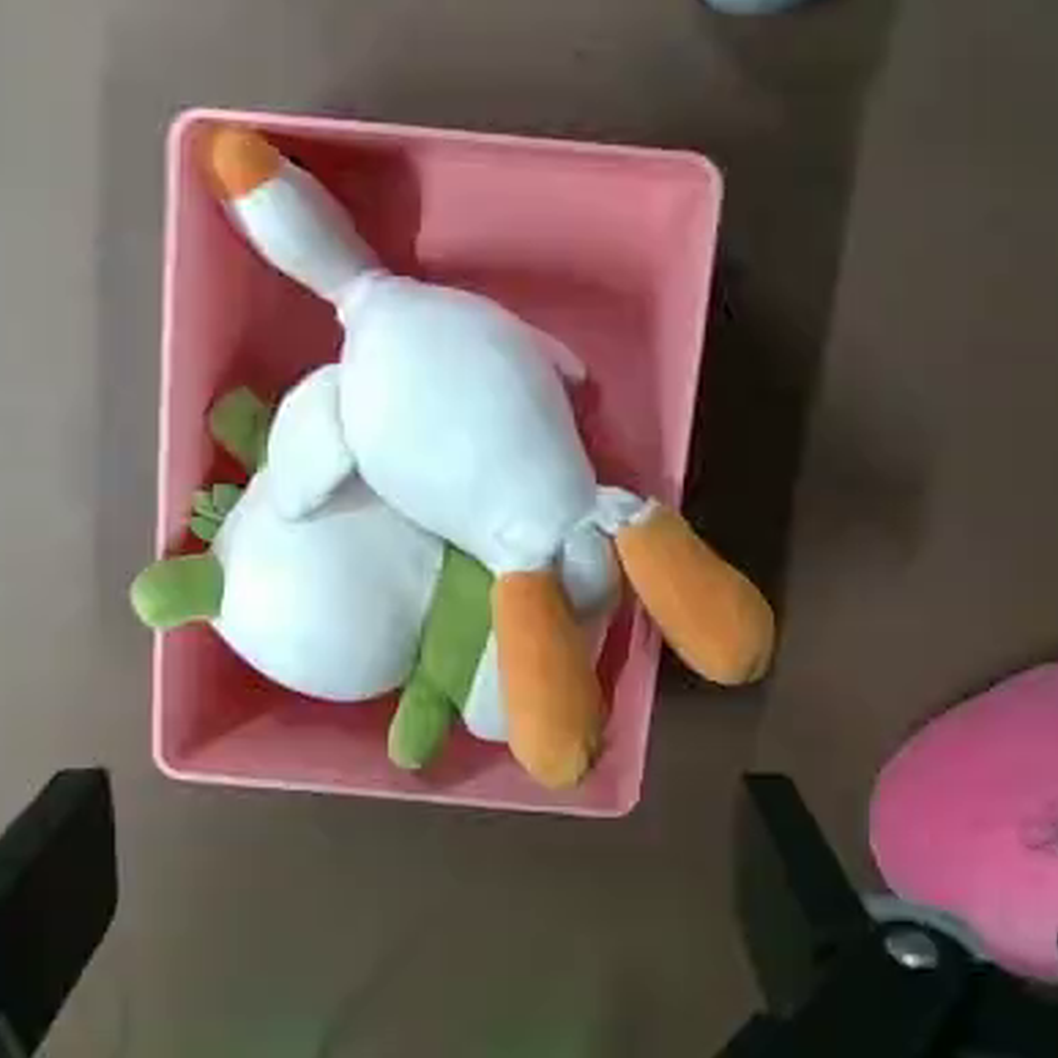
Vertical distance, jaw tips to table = 43.3 cm
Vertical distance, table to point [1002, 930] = 11.5 cm
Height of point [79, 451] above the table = 0.0 cm
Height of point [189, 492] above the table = 7.6 cm
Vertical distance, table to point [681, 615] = 13.8 cm
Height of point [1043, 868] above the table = 12.0 cm
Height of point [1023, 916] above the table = 12.3 cm
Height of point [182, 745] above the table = 8.7 cm
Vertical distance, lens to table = 57.4 cm
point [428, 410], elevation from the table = 11.7 cm
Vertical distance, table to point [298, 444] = 9.2 cm
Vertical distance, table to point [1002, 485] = 0.0 cm
